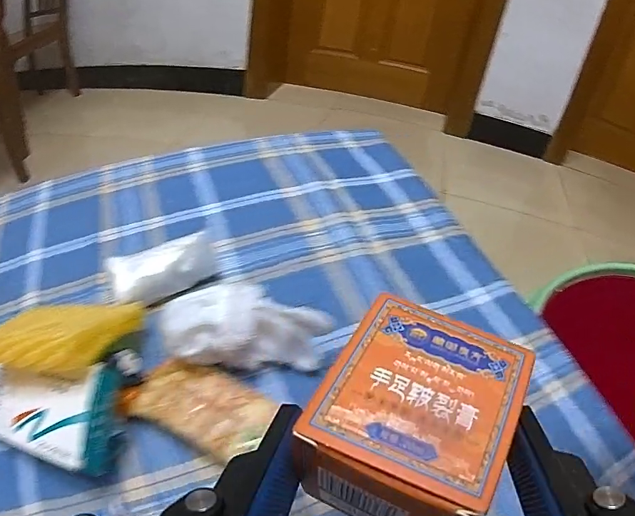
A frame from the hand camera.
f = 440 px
true distance the surface at (516, 330) to the orange printed box seen at (417, 418) ... 0.209m
distance camera to the surface at (222, 203) ... 0.348m
distance to the surface at (131, 275) minus distance to the orange printed box seen at (417, 418) ... 0.168m
the checked tablecloth seen at (273, 200) distance from lens ... 0.353m
camera range to the surface at (570, 477) ... 0.070m
the checked tablecloth seen at (273, 200) ↔ the surface at (570, 477) distance ... 0.310m
depth order the surface at (593, 232) vs the surface at (240, 64) - farther ... the surface at (240, 64)
